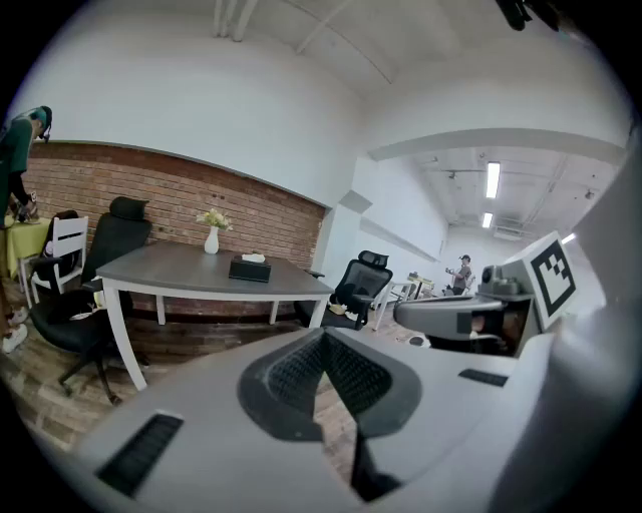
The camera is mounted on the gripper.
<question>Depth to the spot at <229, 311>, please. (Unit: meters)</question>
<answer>The camera is 1.332 m from the spot at <229, 311>.</answer>
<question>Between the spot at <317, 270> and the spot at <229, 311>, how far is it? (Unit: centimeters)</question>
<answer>They're about 104.1 cm apart.</answer>
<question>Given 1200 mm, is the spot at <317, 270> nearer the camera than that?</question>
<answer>No</answer>
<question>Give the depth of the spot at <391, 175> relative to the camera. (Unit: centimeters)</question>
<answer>Approximately 220.4 cm.</answer>
